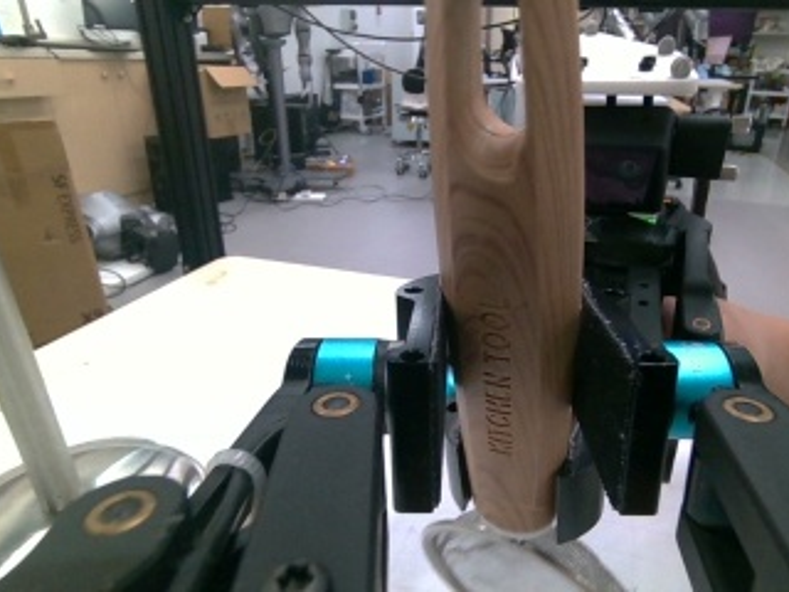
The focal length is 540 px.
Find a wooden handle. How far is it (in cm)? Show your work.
Pixel: (509, 171)
Opposite edges: (439, 268), (579, 261)
Size in the image = sqrt((579 - 439)**2 + (268 - 261)**2) = 140 px
Physical size ~ 2.3 cm
Distance from the camera = focal length * physical size / size in the image = 540 * 2.3 / 140 = 8.9 cm
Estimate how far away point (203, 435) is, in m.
0.362
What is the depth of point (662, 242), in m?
0.177
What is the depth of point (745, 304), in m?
2.127
